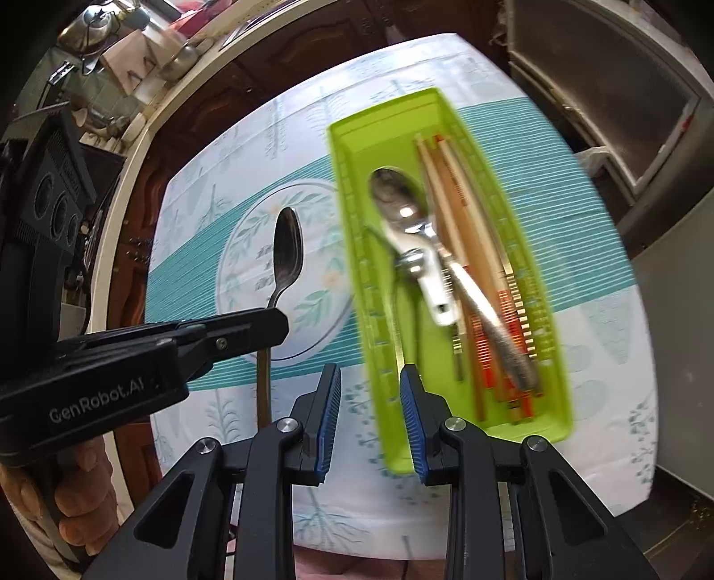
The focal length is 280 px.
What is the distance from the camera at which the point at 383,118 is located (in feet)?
0.73

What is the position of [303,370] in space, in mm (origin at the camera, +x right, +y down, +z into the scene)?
(-59, 58, 240)

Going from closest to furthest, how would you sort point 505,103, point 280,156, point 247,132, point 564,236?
point 564,236
point 505,103
point 280,156
point 247,132

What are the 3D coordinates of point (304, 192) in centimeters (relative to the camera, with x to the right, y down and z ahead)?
(-7.1, -12.7, 28.0)

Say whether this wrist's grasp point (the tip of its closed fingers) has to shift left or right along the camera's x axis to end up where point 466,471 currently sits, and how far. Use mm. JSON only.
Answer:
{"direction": "right", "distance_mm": 24}

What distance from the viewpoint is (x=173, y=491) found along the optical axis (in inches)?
1.85

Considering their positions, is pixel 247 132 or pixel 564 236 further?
pixel 247 132

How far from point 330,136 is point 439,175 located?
0.358 feet

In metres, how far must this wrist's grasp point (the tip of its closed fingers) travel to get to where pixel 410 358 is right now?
0.08

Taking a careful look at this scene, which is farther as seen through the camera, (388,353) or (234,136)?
(234,136)

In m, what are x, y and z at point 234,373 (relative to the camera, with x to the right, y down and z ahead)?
(-0.148, 0.074, 0.271)

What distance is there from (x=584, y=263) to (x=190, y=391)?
457 mm

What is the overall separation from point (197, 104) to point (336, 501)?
95.1 centimetres

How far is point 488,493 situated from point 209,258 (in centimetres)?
38.5

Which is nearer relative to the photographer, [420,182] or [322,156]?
[420,182]

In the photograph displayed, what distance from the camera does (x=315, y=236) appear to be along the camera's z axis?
0.861 feet

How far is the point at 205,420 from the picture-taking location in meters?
0.28

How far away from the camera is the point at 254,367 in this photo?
0.861ft

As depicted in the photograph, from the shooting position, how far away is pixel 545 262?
0.591 ft

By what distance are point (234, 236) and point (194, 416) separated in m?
0.24

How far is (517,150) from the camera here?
0.20 metres

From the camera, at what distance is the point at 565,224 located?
0.582 ft

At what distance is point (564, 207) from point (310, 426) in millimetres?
244

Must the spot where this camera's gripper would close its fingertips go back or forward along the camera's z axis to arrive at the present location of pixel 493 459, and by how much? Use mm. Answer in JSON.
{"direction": "back", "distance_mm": 67}

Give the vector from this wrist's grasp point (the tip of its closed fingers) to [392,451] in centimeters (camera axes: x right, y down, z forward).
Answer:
(1.4, 5.9, 3.3)

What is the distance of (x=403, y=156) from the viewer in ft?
0.78

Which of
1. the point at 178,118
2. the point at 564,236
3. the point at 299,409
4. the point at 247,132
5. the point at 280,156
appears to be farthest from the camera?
the point at 178,118
